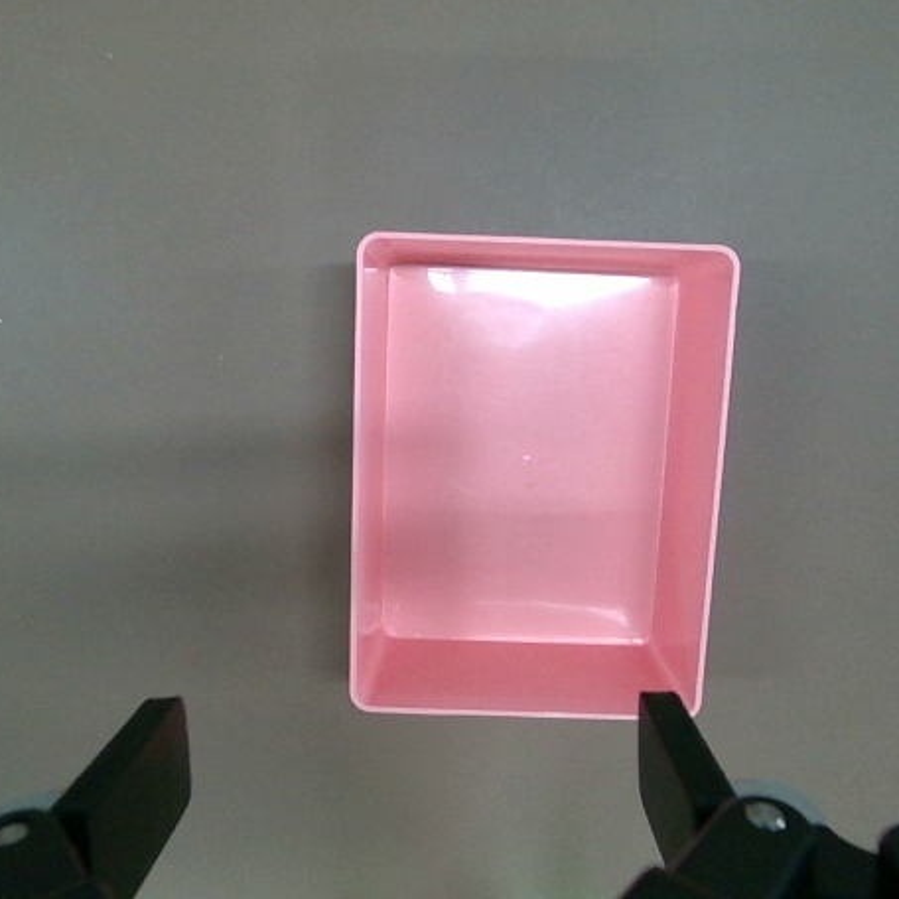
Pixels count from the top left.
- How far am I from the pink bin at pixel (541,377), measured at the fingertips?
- 43.7 cm
